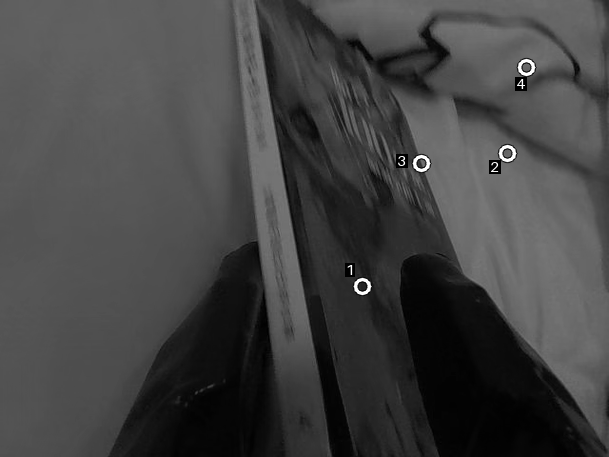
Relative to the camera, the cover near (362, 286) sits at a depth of 4.2 in.
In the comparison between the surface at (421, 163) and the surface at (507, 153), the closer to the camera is the surface at (421, 163).
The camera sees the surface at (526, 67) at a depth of 10.0 in.
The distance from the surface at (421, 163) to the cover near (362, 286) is 6.0 in.
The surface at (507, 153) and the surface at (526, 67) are 2.3 in apart.
